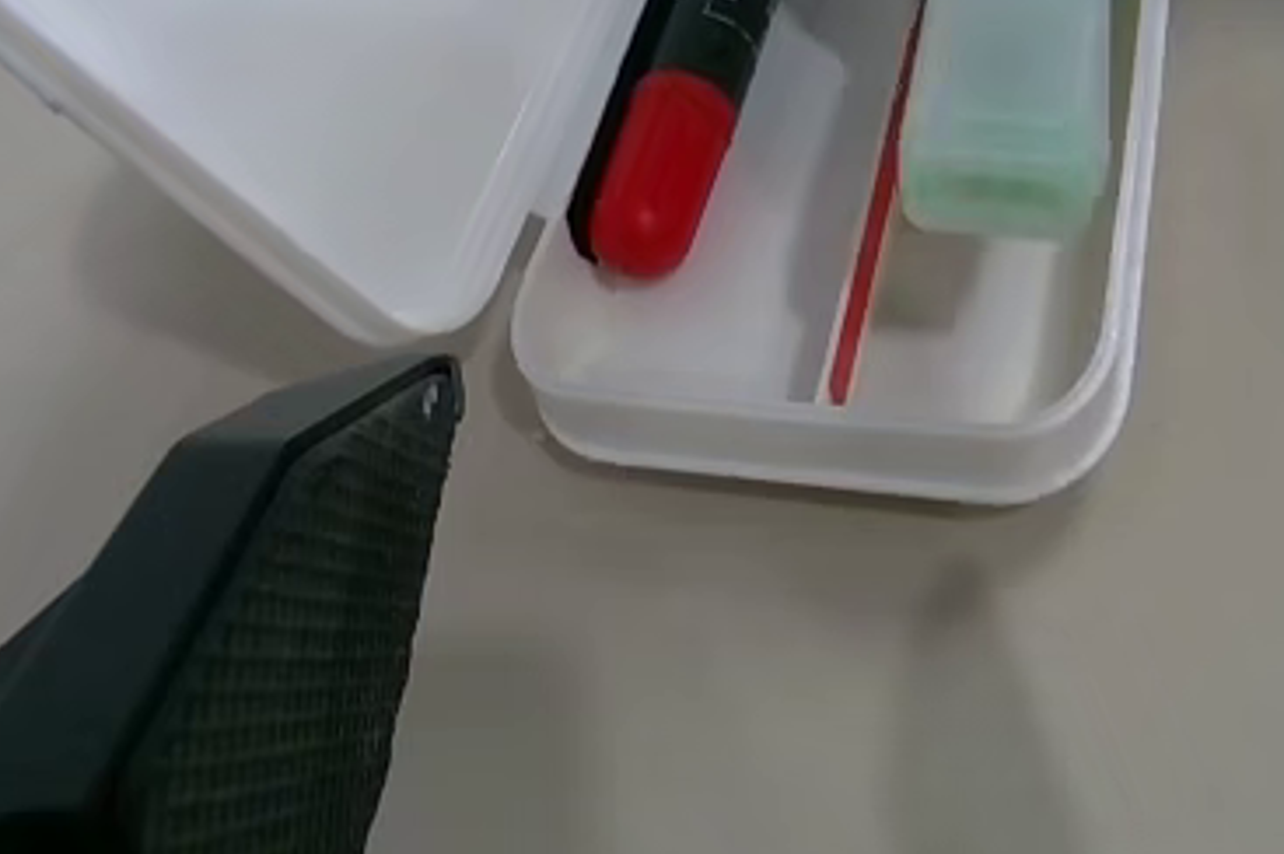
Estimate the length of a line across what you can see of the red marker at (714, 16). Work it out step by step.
Real size ≈ 1.6 cm
Edge pixels: (675, 3), (764, 34)
Size in the image = √((764 − 675)² + (34 − 3)²) = 94 px
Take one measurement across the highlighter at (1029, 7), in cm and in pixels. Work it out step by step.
Real size ≈ 2.6 cm
Edge pixels: (926, 0), (1111, 13)
Size in the image = √((1111 − 926)² + (13 − 0)²) = 185 px
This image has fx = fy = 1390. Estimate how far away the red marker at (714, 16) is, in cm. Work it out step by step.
Depth = focal length × real size ÷ size in the image = 1390 × 1.6 ÷ 94 = 23.7 cm
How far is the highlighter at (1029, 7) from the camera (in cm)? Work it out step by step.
Depth = focal length × real size ÷ size in the image = 1390 × 2.6 ÷ 185 = 19.5 cm
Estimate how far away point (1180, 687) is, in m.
0.169
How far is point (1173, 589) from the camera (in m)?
0.176
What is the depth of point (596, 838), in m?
0.170
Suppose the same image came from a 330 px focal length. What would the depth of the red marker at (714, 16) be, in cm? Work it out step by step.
Depth = focal length × real size ÷ size in the image = 330 × 1.6 ÷ 94 = 5.6 cm
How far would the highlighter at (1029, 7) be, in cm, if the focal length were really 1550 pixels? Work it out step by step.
Depth = focal length × real size ÷ size in the image = 1550 × 2.6 ÷ 185 = 21.8 cm
